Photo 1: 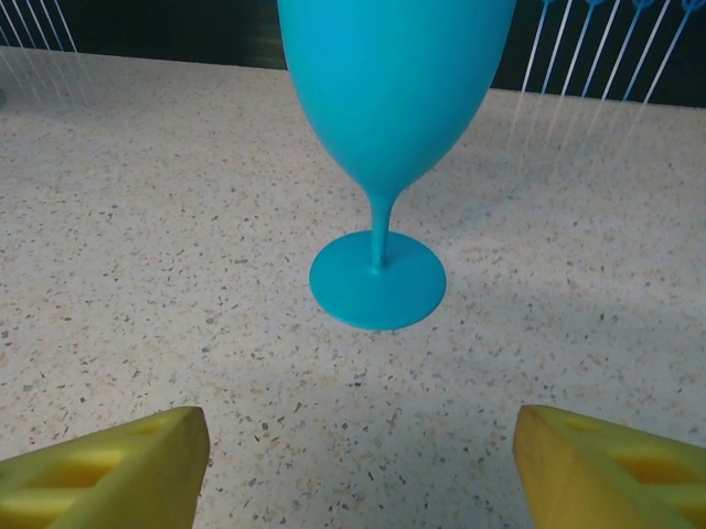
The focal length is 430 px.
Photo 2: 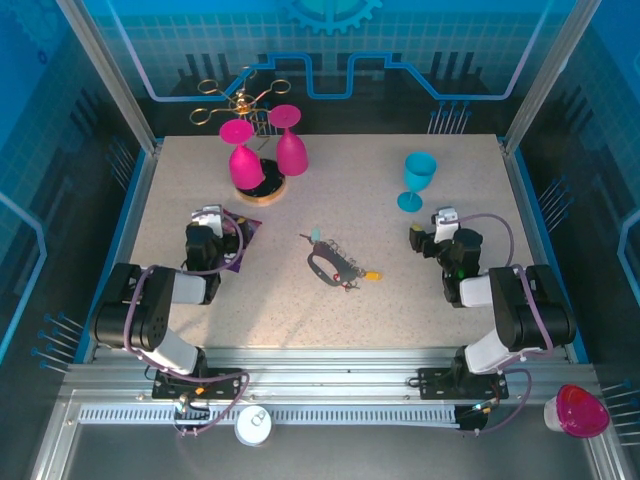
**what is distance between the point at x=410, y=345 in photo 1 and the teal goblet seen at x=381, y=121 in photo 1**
0.11 m

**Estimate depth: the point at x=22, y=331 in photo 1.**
0.21 m

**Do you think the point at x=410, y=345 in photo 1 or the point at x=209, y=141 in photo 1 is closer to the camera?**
the point at x=410, y=345 in photo 1

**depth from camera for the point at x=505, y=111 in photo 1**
0.39 m

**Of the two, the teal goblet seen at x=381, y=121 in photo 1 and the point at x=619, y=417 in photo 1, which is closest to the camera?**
the teal goblet seen at x=381, y=121 in photo 1

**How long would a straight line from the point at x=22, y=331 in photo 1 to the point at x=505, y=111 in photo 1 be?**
0.39 m

